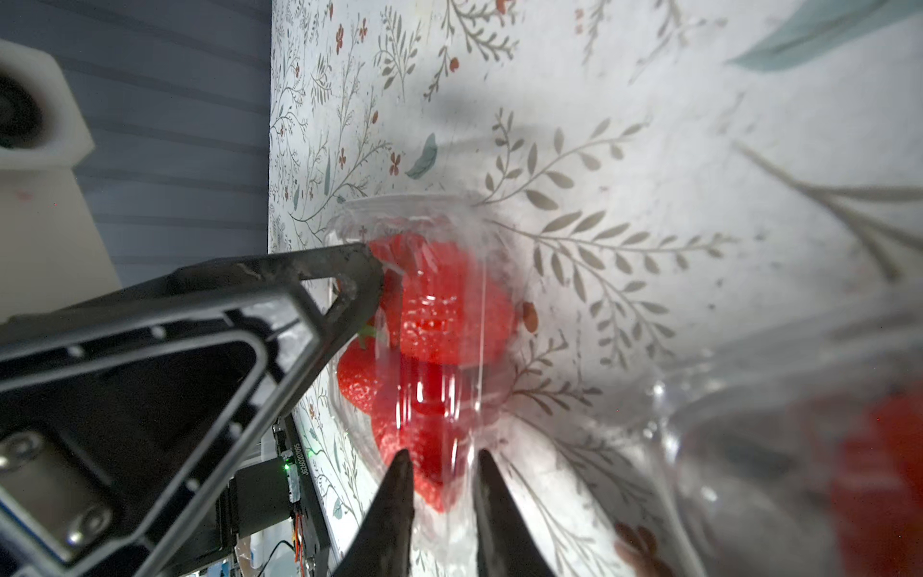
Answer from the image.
Prompt: remaining TCP advance to the strawberry @ (447, 285) (centimeters)? Round it. Reply in plain English.
Response: 2cm.

Prompt: lateral/vertical alignment correction for the strawberry @ (447, 285)
(Unit: centimeters) Round it. Reply in plain English.
Response: Approximately 0cm to the left and 5cm up.

